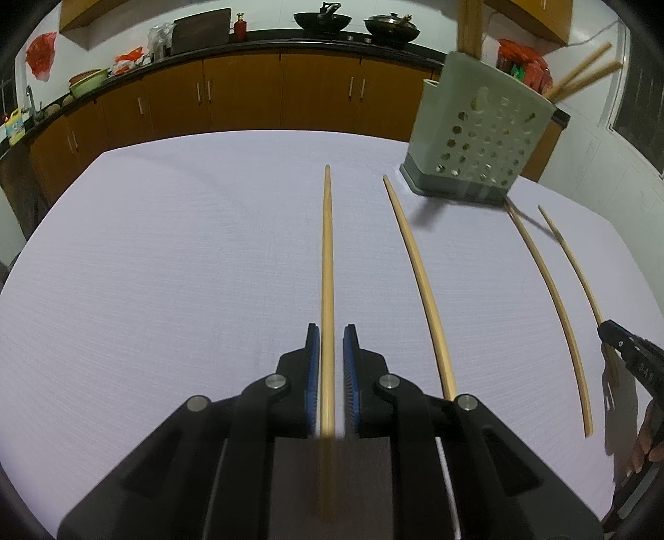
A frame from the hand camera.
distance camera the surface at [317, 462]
About 0.091 m from the camera.
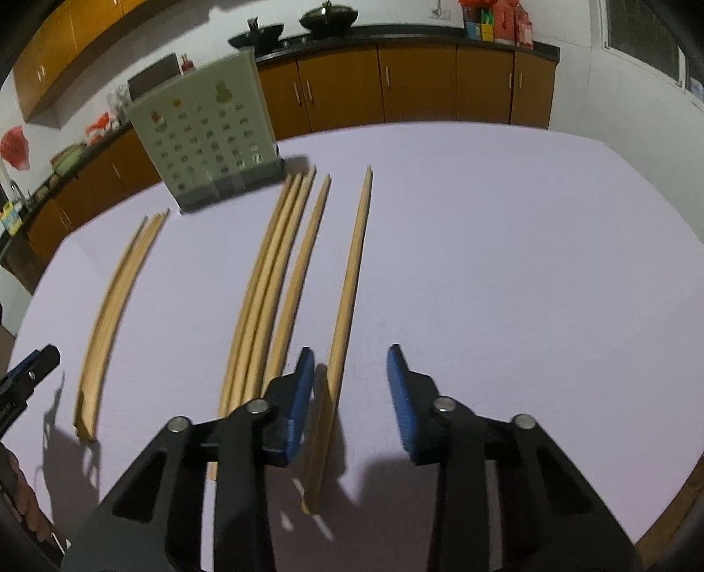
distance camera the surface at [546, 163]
About 0.249 m from the camera.
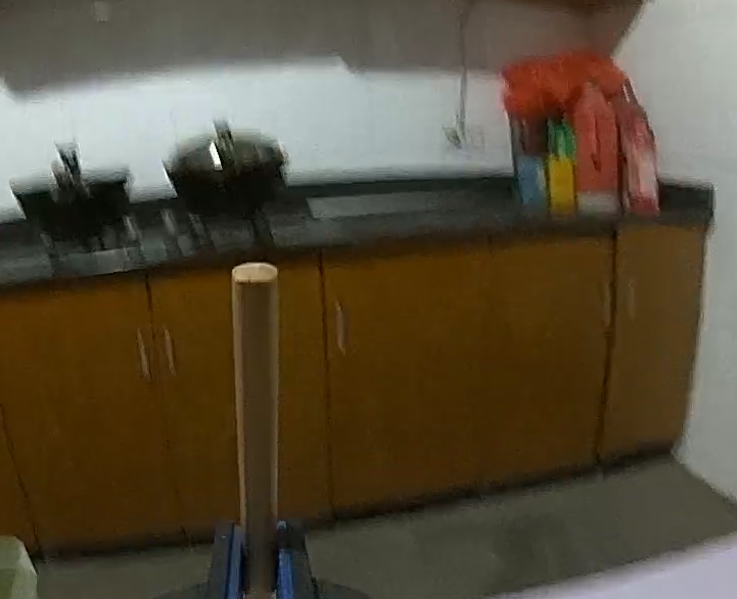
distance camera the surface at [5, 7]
About 1.567 m from the camera.
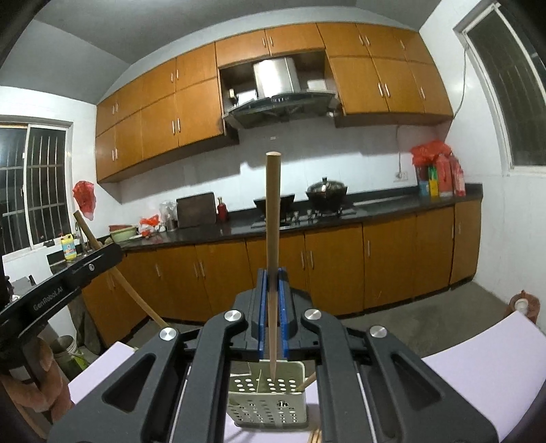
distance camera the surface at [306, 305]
About 0.087 m from the camera.
